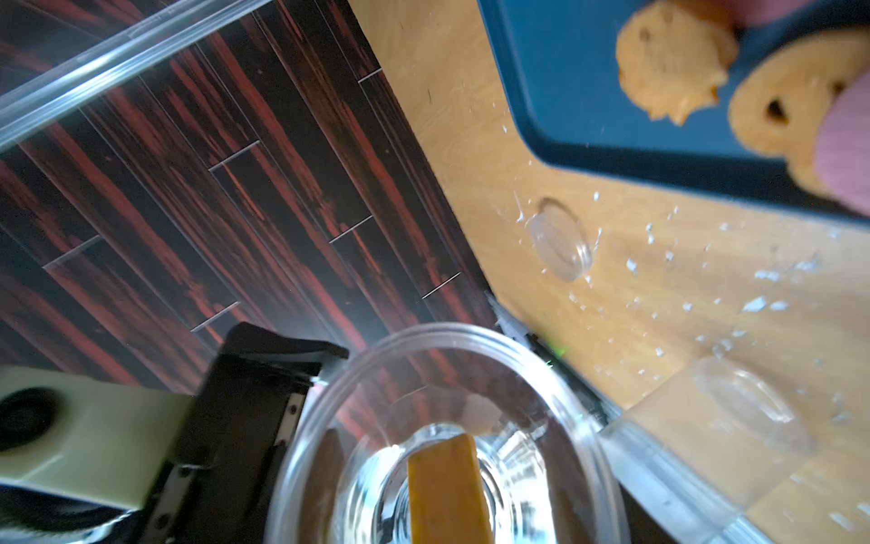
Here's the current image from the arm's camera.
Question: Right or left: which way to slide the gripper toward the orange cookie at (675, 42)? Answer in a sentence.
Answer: Measured against the claw, the orange cookie at (675, 42) lies right.

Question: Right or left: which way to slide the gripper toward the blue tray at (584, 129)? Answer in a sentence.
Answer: Measured against the claw, the blue tray lies right.

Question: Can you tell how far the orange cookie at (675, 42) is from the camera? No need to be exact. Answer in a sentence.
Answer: Seen from the camera, the orange cookie at (675, 42) lies at a depth of 4 in.

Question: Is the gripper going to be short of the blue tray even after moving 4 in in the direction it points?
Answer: yes

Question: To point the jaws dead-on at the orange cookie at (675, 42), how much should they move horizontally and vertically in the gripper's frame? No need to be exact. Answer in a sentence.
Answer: In gripper coordinates, pointing the fingers straight at the orange cookie at (675, 42) calls for a shift of 3 in right and 4 in up.

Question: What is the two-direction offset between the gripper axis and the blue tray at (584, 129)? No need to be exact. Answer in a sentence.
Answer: The alignment correction needed for the blue tray at (584, 129) in the gripper's own frame is 3 in right and 3 in up.

